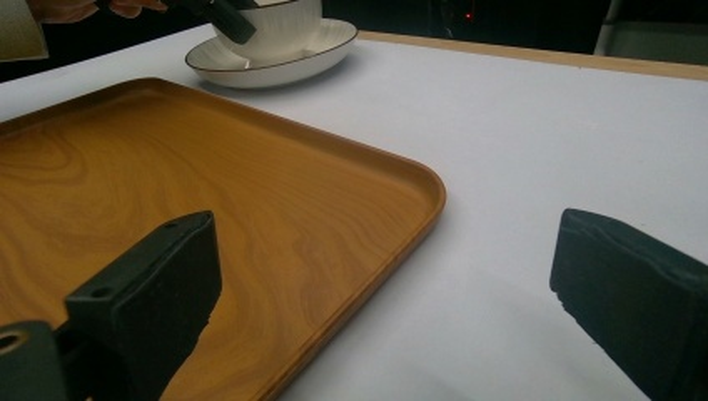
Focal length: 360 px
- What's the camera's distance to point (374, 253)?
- 17.0 cm
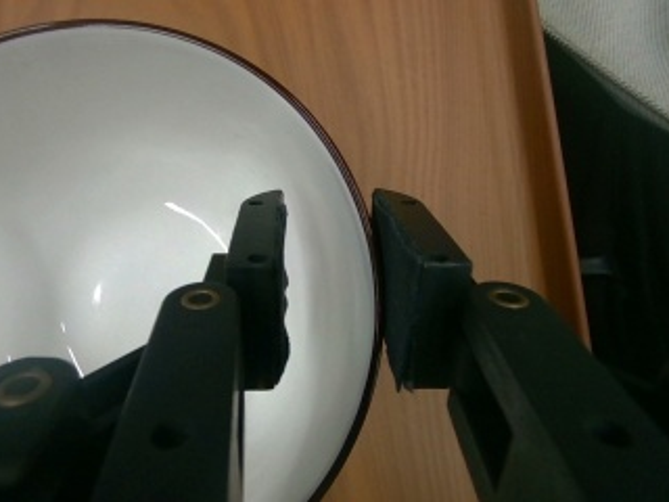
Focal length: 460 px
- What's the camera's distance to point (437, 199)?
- 15.8 cm
